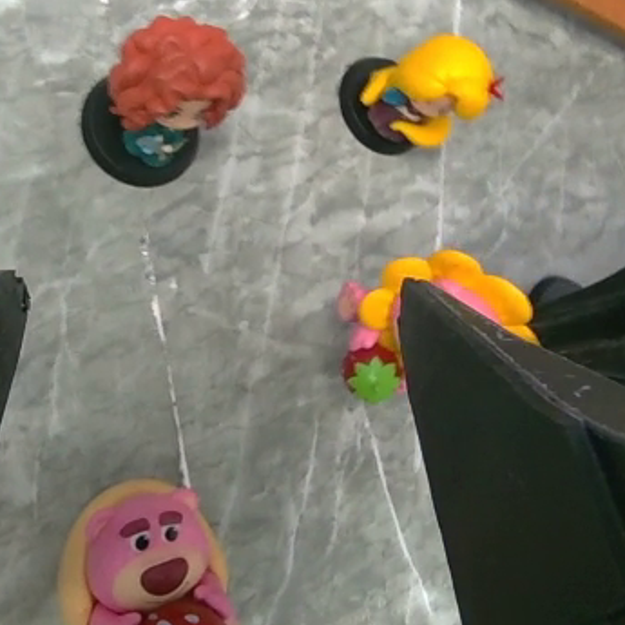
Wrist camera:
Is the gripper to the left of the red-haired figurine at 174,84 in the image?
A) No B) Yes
A
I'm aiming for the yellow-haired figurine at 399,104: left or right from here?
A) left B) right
B
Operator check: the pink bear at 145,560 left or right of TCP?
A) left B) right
A
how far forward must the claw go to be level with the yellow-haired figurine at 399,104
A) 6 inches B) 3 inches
A
